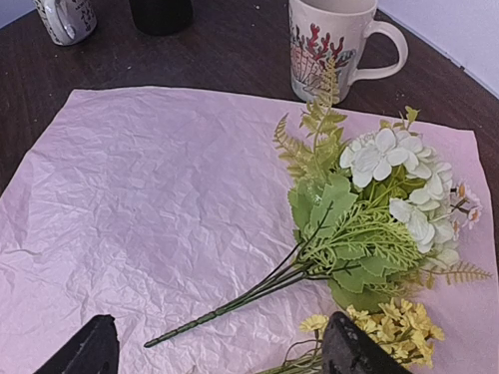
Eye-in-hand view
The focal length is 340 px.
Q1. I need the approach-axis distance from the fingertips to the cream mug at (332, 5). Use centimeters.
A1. Around 31.9 cm.

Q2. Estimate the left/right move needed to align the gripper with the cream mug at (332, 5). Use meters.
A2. 0.133 m right.

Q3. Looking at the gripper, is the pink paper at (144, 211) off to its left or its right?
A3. Left.

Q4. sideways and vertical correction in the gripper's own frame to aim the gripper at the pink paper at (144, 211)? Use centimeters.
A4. 7.1 cm left, 10.0 cm down.

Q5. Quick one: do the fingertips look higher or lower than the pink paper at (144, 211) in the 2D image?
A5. Lower.

